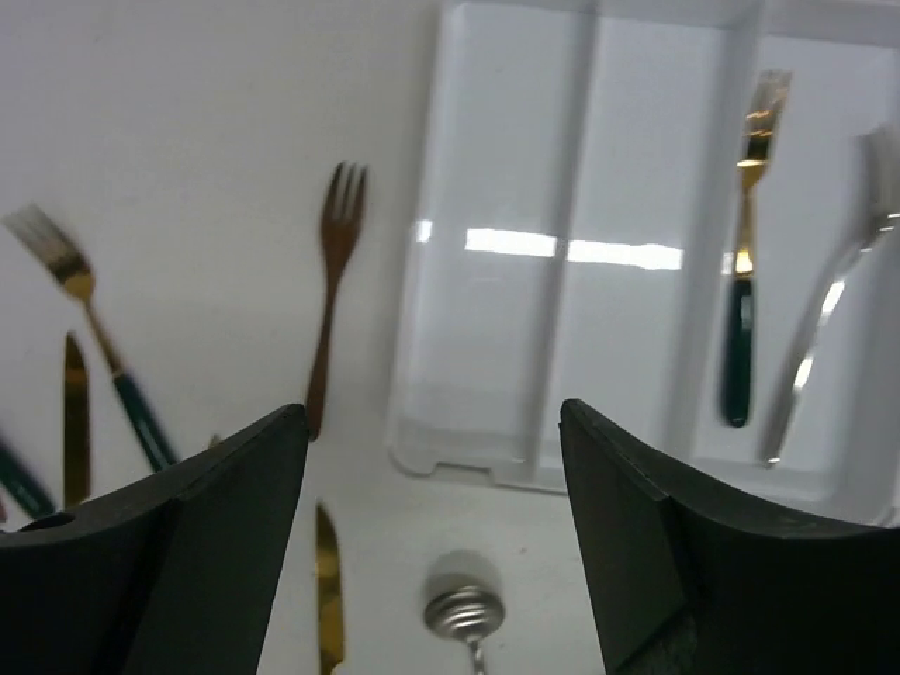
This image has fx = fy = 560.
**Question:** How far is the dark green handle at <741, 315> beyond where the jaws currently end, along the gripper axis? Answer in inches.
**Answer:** 5.0 inches

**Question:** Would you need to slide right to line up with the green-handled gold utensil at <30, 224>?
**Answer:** Nope

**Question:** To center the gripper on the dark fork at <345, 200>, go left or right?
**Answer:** Left

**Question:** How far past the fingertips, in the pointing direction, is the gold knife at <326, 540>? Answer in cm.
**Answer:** 4.4 centimeters

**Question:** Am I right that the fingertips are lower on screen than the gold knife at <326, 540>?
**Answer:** Nope

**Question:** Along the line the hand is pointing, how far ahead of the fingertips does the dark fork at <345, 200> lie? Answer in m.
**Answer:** 0.185 meters

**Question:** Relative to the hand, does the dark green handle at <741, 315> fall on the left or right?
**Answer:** Right

